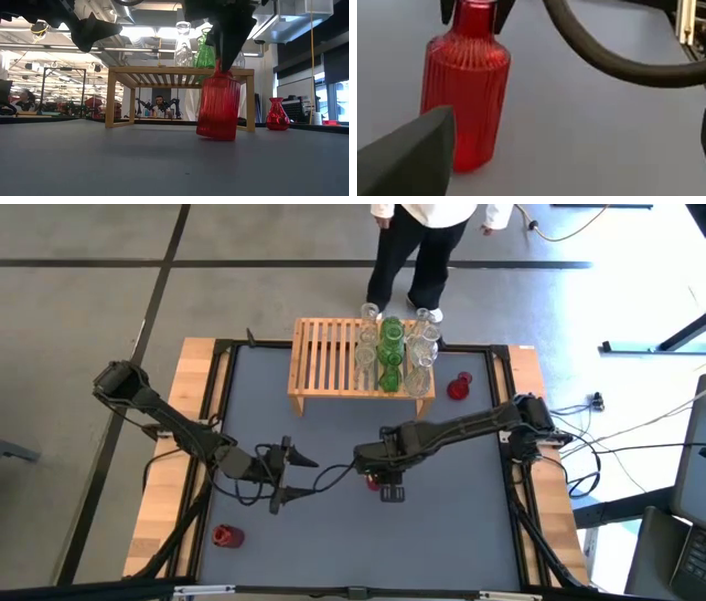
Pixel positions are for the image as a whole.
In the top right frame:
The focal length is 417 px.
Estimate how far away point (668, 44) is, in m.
0.576
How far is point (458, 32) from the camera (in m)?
0.274
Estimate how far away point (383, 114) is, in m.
0.342
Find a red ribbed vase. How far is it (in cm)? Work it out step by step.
Position in the image: (466, 100)
Edge pixels: (424, 74), (505, 87)
Apparent size = √((505 − 424)² + (87 − 74)²) = 82 px
True size ≈ 5.5 cm
Distance from the camera = focal length × true size / apparent size = 417 × 5.5 / 82 = 28.0 cm
